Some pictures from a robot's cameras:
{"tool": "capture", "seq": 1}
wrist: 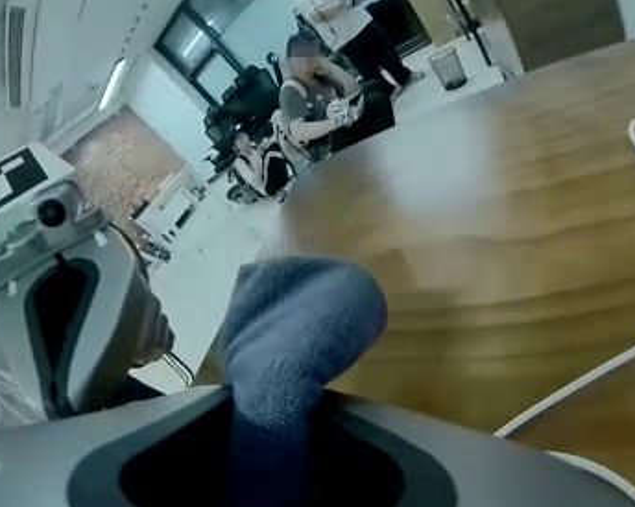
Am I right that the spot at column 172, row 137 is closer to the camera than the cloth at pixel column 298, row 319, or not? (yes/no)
no
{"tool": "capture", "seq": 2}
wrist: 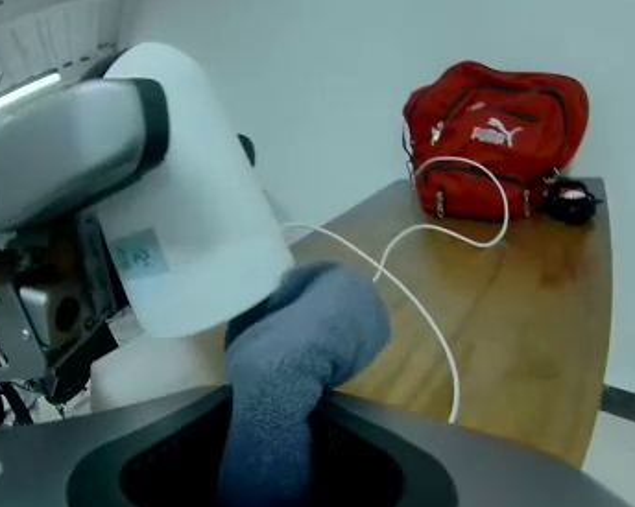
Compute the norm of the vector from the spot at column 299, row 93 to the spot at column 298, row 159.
Straight-line distance, the spot at column 299, row 93 to the spot at column 298, row 159: 0.30 m.
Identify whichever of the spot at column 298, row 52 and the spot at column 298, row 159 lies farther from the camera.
Of the spot at column 298, row 52 and the spot at column 298, row 159, the one sitting further away is the spot at column 298, row 159.
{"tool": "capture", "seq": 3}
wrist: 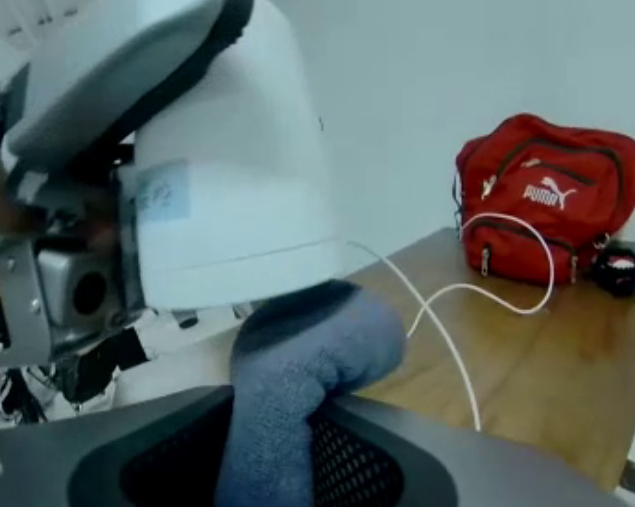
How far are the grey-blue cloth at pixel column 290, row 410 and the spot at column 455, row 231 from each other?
The distance of the grey-blue cloth at pixel column 290, row 410 from the spot at column 455, row 231 is about 0.91 m.
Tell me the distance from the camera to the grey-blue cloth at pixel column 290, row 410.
The depth of the grey-blue cloth at pixel column 290, row 410 is 0.06 m.
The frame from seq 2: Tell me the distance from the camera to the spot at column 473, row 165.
The spot at column 473, row 165 lies at roughly 0.48 m from the camera.
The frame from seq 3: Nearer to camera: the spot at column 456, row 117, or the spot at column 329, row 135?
From the camera's viewpoint, the closer of the spot at column 456, row 117 and the spot at column 329, row 135 is the spot at column 456, row 117.
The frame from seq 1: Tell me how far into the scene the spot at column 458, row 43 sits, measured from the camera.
The spot at column 458, row 43 appears at a camera distance of 2.45 m.
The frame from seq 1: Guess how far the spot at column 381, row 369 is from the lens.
The camera depth at the spot at column 381, row 369 is 0.16 m.
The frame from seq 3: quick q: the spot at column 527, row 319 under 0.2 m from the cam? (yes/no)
no
